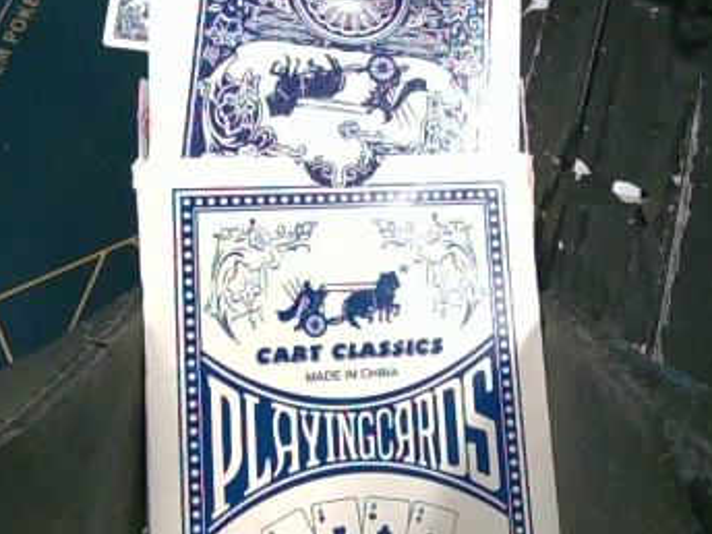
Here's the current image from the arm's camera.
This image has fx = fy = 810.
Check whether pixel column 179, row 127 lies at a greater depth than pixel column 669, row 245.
No
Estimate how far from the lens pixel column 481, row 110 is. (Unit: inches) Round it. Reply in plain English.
6 in from the camera.
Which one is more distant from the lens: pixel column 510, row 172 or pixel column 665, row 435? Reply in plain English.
It would be pixel column 510, row 172.
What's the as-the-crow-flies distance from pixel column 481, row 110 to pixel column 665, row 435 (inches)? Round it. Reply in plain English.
They're about 3 in apart.
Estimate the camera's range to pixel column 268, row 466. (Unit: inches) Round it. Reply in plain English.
It's about 3 in away.
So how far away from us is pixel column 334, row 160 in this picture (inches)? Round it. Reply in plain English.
It's roughly 5 in from the lens.
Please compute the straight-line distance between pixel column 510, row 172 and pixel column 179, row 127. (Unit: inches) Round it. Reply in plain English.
The distance is about 2 in.
